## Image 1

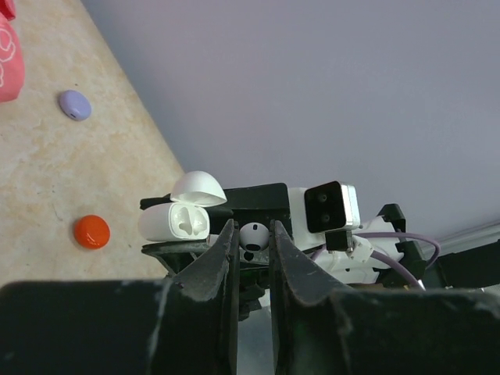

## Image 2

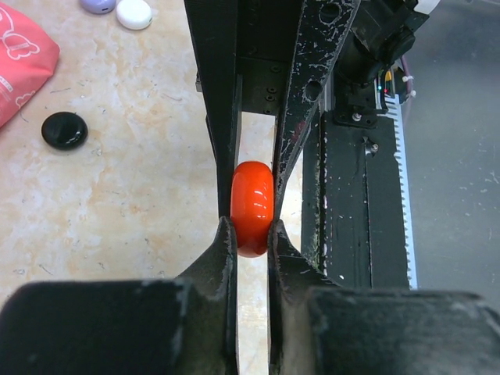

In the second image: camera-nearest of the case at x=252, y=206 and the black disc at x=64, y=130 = The case.
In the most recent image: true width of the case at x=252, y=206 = 2 centimetres.
